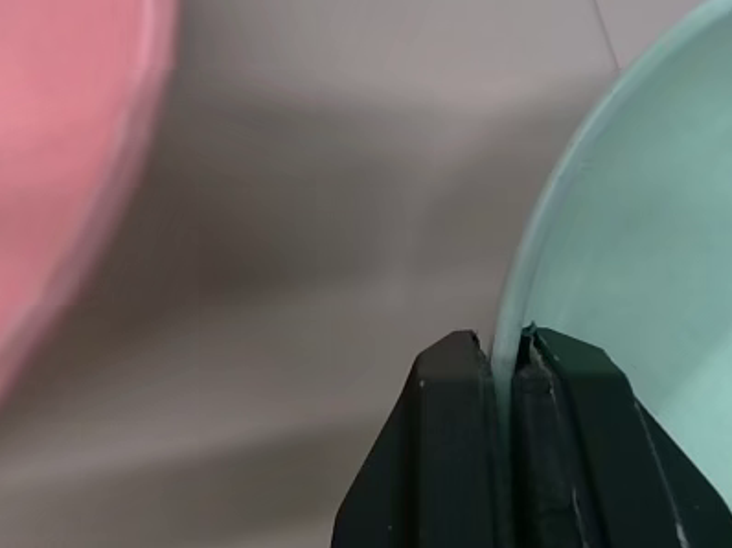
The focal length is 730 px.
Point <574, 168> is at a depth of 8.7 cm.
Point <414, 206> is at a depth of 15.2 cm.
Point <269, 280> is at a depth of 13.3 cm.
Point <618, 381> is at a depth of 7.6 cm.
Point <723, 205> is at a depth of 12.0 cm.
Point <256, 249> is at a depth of 13.3 cm.
